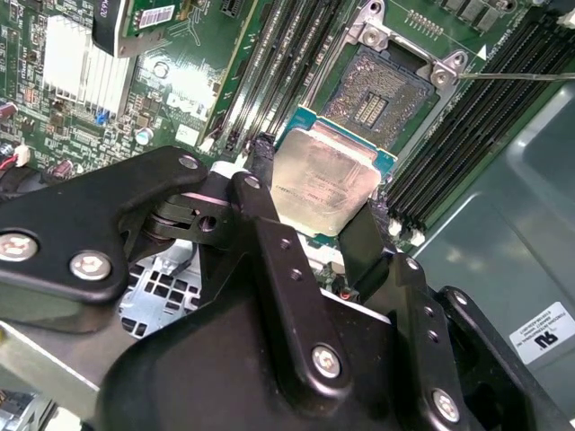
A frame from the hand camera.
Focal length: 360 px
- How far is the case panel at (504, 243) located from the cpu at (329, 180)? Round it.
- 12cm
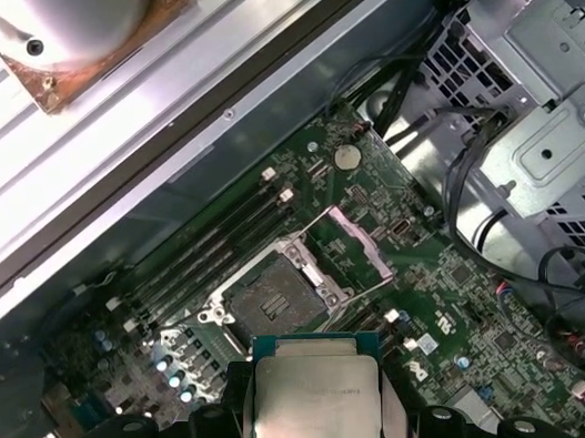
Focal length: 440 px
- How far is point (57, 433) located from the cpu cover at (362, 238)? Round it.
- 24cm
